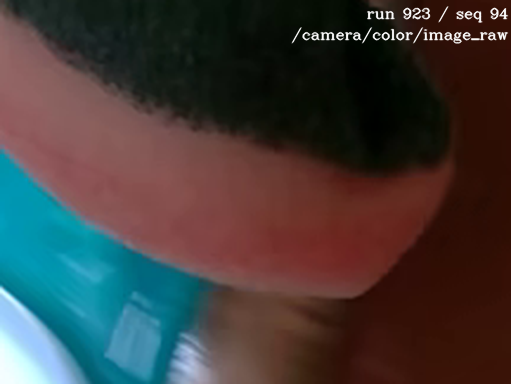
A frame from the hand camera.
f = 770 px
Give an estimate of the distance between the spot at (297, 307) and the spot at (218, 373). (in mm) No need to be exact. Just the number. 33
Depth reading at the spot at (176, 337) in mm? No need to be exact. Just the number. 252
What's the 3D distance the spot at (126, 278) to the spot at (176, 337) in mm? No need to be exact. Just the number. 26
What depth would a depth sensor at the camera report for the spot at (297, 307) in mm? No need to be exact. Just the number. 253
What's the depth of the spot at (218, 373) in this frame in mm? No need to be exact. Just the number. 249
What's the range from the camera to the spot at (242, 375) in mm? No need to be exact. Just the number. 249
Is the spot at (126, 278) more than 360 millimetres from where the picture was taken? No.
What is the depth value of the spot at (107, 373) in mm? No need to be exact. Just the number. 249
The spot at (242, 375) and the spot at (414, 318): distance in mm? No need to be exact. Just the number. 59
